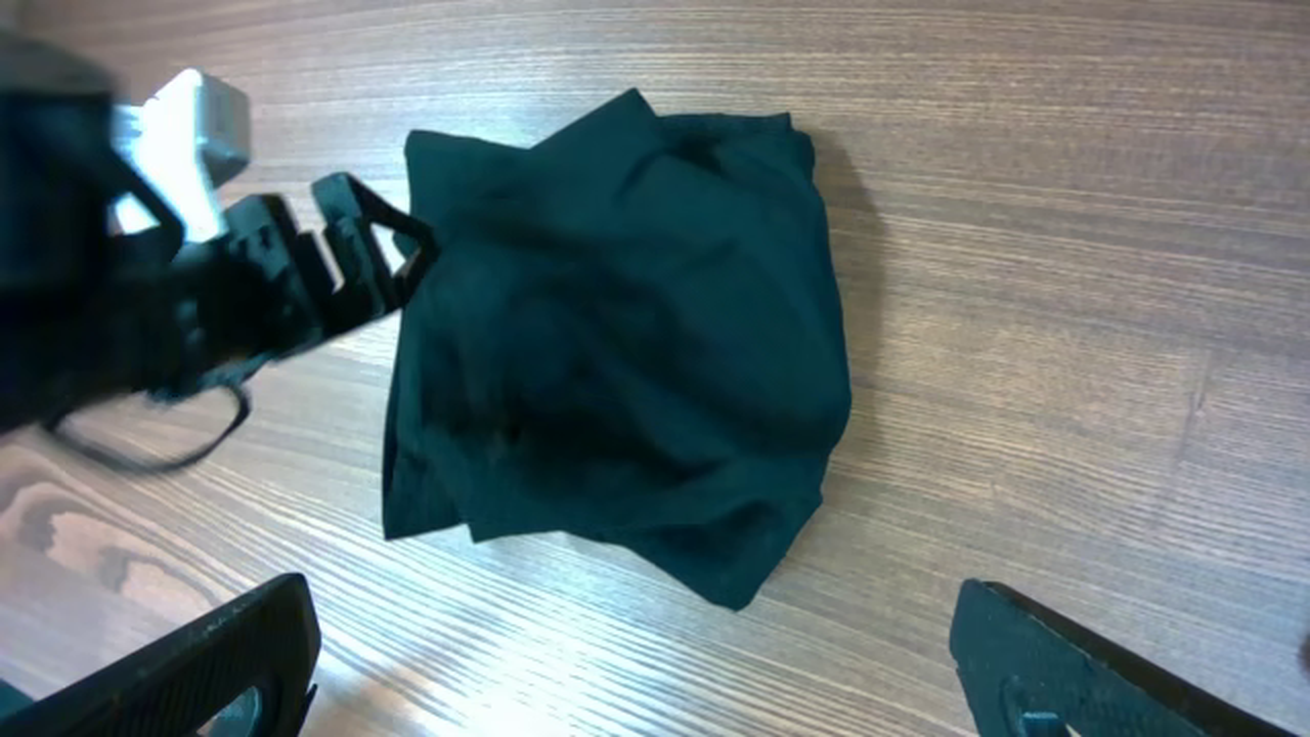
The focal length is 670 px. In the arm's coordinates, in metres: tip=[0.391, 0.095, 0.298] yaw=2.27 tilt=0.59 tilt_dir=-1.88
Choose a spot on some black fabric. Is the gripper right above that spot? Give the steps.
Black fabric: at (621, 408)
Spot straight below the gripper: (824, 463)
Gap right in the image ≈ -0.115 m
Gap up in the image ≈ 0.029 m
Image right, in the arm's axes = (cos(yaw), sin(yaw)) = (cos(2.27), sin(2.27)) = (-0.644, 0.765)
Image up, in the arm's axes = (-sin(yaw), cos(yaw)) = (-0.765, -0.644)
Move = gap right * image right + gap up * image up = -0.115 * (-0.644, 0.765) + 0.029 * (-0.765, -0.644) = (0.052, -0.107) m
Goal = tip + move = (0.391, 0.095) + (0.052, -0.107) = (0.443, -0.012) m
Length of the move = sqrt(0.052^2 + (-0.107)^2) = 0.119 m
Lined up (within 0.02 m)? 0.119 >= 0.02, so no
